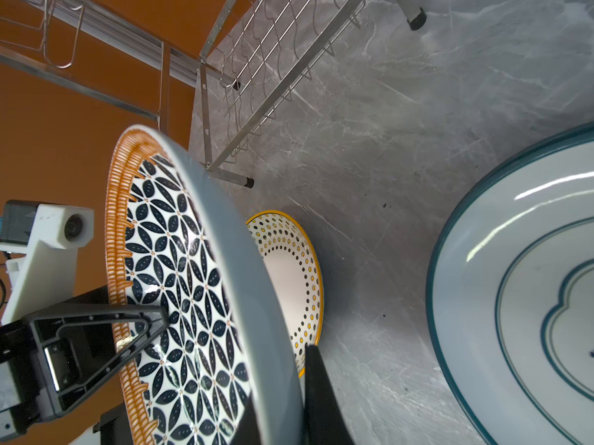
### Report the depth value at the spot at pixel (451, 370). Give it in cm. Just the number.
16.2

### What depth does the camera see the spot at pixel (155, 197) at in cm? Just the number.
15.7

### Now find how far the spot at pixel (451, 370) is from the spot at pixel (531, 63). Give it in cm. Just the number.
21.6

